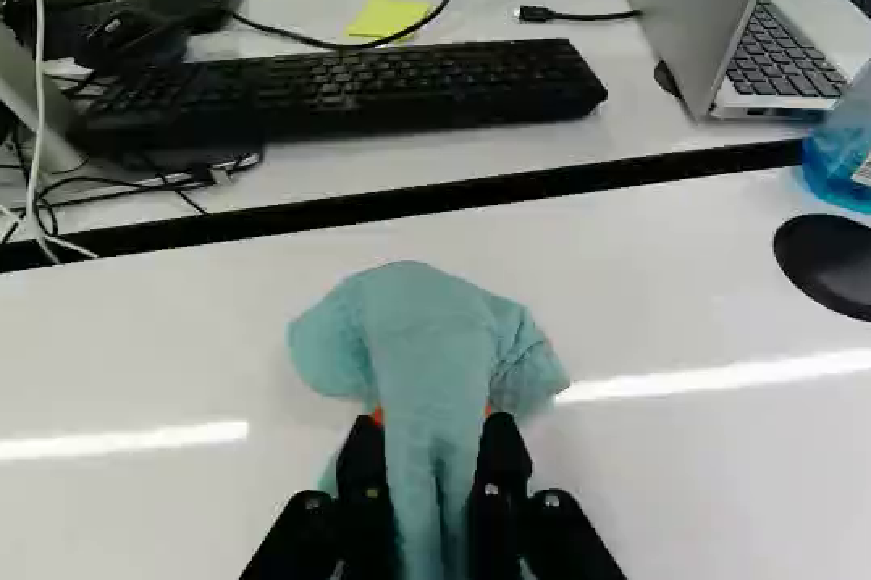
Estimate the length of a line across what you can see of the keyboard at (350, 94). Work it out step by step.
Real span: about 43.0 cm
Endpoints: (80, 114), (597, 76)
Apparent span = sqrt((597 - 80)^2 + (114 - 76)^2) = 518 px
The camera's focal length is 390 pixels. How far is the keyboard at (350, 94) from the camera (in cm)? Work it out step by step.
Depth = focal length * real span / apparent span = 390 * 43.0 / 518 = 32.4 cm
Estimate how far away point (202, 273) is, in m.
0.269
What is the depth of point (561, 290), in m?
0.246
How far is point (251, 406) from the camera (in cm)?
21.6
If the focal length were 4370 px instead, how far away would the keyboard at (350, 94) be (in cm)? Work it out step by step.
Depth = focal length * real span / apparent span = 4370 * 43.0 / 518 = 362.8 cm
